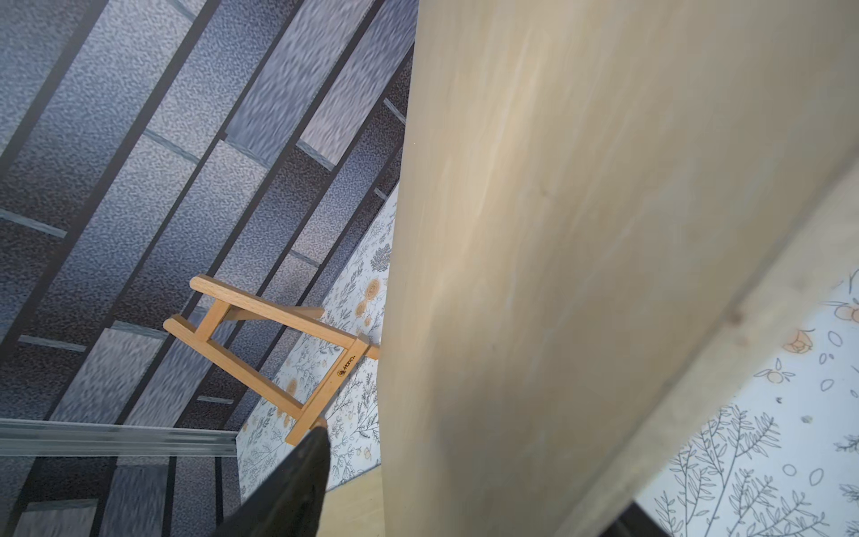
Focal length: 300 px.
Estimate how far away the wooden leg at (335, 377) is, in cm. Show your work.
Real span ≈ 19.2 cm
Edge pixels: (288, 443), (365, 335)
Span in pixels = √((365 − 288)² + (443 − 335)²) = 133 px
Depth = focal length × real span ÷ span in pixels = 300 × 19.2 ÷ 133 = 43.3 cm
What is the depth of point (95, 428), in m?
0.556
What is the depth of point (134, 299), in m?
0.523
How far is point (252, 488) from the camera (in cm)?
57.0
